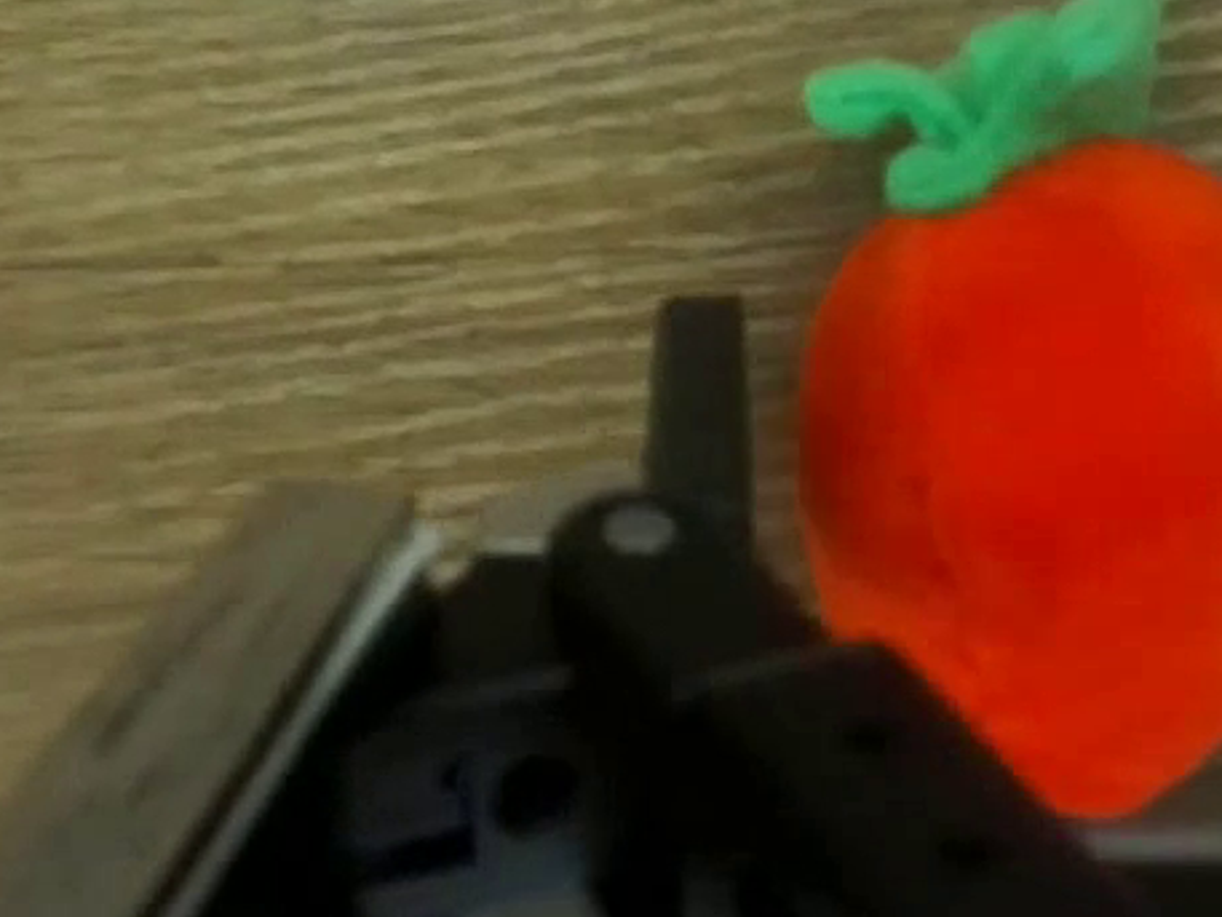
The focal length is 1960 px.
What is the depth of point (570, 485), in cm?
19.5
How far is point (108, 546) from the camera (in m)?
0.20
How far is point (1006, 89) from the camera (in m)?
0.18
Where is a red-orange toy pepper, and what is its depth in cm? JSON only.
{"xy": [1060, 348], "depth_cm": 16.2}
